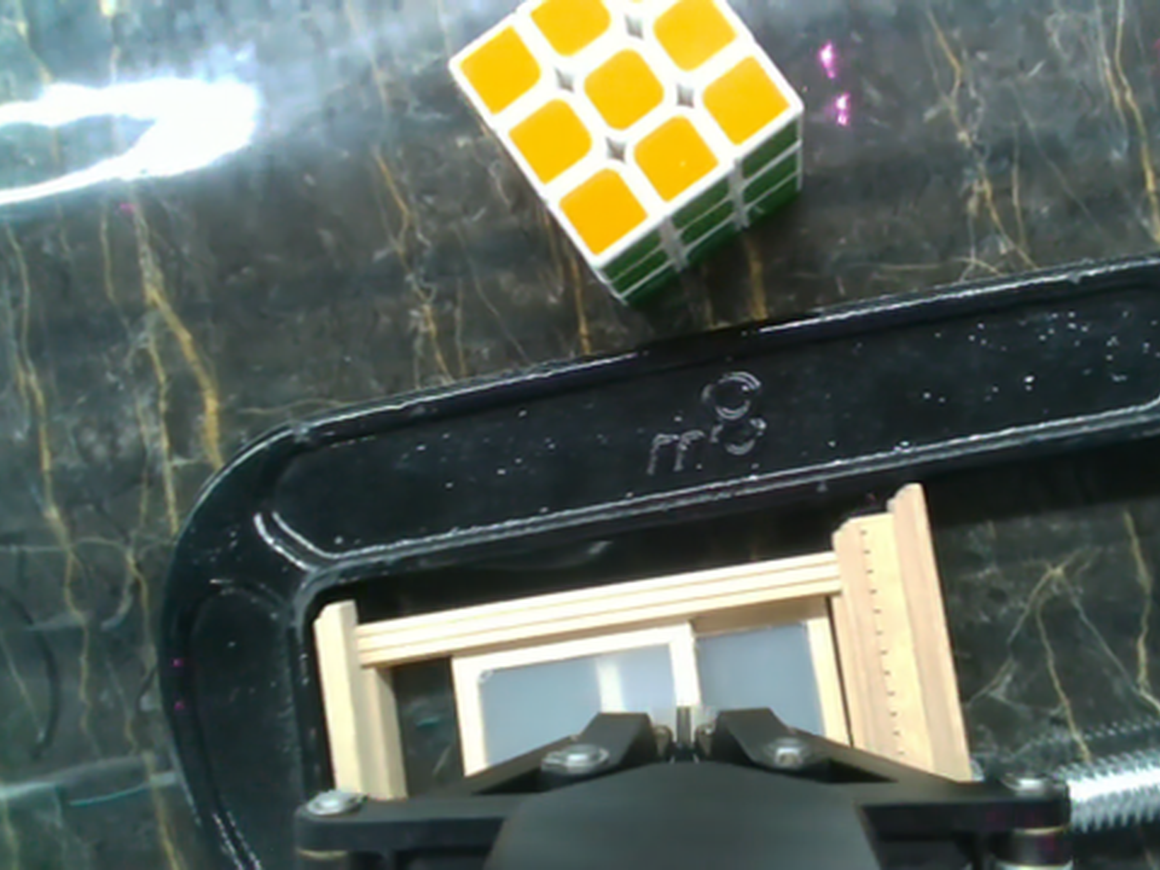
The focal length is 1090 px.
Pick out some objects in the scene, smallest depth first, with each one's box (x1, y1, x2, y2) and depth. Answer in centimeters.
- Rubik's cube: [450, 0, 802, 304], 22.4 cm
- small wooden window frame: [314, 486, 971, 798], 25.0 cm

